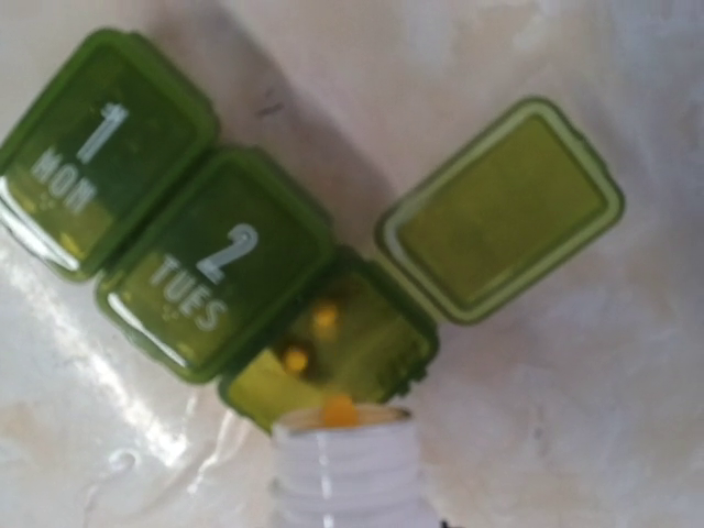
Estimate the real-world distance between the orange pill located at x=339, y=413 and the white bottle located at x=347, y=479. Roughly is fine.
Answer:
12 millimeters
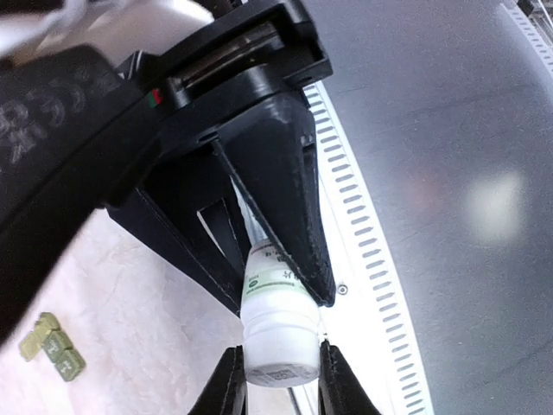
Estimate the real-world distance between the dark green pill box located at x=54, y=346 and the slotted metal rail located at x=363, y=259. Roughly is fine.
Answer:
374 millimeters
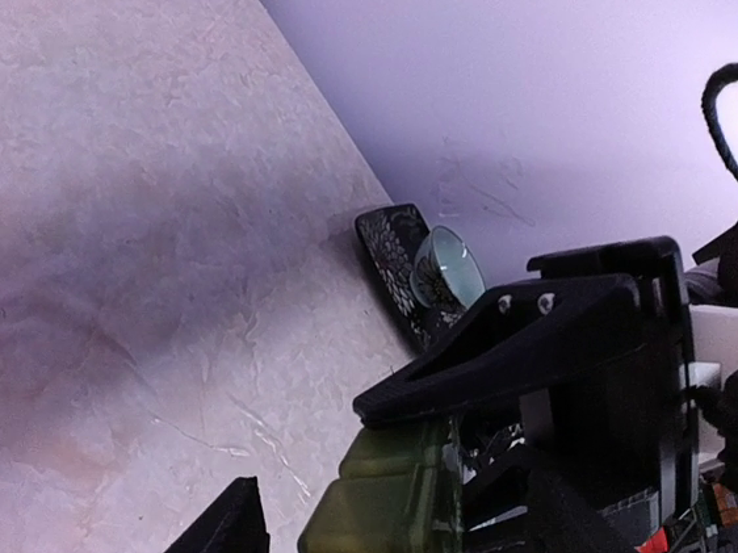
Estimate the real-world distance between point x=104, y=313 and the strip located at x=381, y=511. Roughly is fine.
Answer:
248 millimeters
